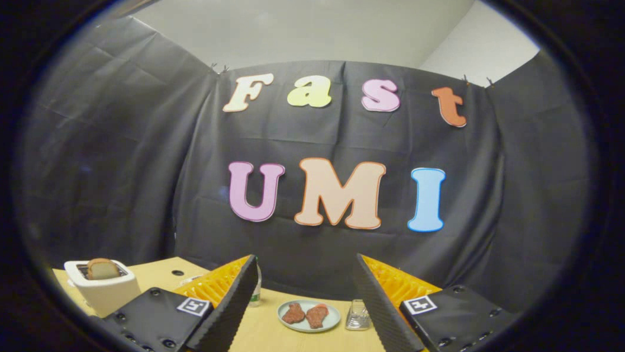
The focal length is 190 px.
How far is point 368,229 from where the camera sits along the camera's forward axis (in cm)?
72.1

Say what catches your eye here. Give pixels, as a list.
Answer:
- bread slice (102, 268)
- wooden table (282, 347)

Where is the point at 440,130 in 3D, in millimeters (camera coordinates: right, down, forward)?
(595, -249, 744)

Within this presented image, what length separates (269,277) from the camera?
0.75m

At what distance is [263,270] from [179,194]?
2.103ft

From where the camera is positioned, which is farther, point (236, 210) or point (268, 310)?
point (236, 210)

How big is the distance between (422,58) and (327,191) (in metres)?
2.29

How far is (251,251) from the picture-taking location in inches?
30.95

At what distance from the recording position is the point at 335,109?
85.4 centimetres

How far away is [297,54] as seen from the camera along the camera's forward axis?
66.49 inches

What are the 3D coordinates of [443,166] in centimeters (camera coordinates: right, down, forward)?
(57.2, -5.2, 70.9)

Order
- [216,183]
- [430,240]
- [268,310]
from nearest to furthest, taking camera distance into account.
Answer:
[268,310], [430,240], [216,183]

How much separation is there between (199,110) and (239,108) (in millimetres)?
303

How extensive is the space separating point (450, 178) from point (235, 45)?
2.45 m

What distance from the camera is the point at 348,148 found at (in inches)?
31.55

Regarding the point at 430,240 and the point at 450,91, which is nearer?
the point at 430,240

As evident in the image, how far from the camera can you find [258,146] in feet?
2.90

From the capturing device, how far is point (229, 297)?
7.5 centimetres
